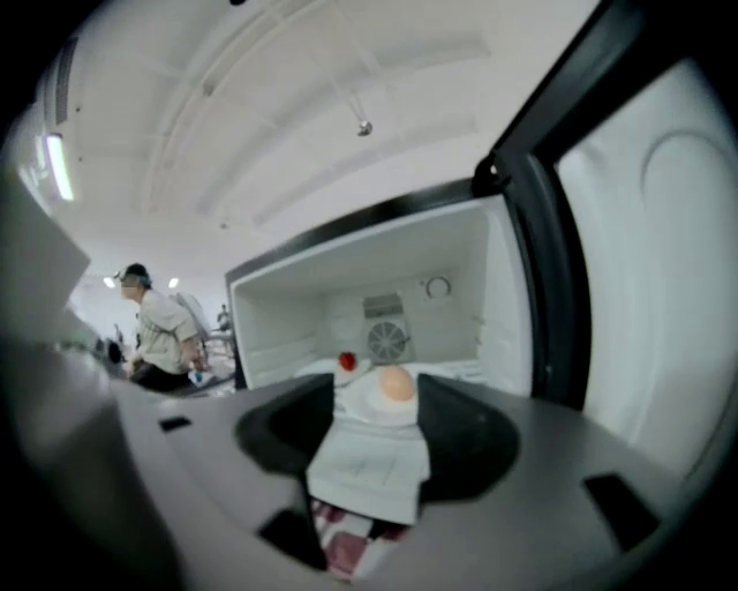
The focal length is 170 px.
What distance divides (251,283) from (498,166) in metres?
0.31

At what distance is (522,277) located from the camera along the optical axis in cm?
10.1

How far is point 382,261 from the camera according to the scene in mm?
221

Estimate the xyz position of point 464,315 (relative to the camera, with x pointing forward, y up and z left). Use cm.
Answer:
(29.2, -4.3, -16.7)

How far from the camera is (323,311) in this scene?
414 millimetres

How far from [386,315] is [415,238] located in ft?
0.71

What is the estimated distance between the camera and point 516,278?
0.339 ft

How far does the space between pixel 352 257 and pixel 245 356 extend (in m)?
0.23

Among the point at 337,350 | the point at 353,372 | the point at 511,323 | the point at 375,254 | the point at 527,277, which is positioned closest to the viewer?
the point at 527,277

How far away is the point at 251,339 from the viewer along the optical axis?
0.821 feet

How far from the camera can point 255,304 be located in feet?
0.88

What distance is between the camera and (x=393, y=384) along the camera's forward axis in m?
0.20

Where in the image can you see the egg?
[390,394]

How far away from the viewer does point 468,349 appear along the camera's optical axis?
28.4 centimetres

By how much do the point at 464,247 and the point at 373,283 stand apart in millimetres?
207

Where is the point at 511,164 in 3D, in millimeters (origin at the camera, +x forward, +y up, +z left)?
(66, 69, -75)

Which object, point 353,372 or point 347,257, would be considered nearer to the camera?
point 347,257

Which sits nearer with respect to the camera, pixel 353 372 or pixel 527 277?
pixel 527 277
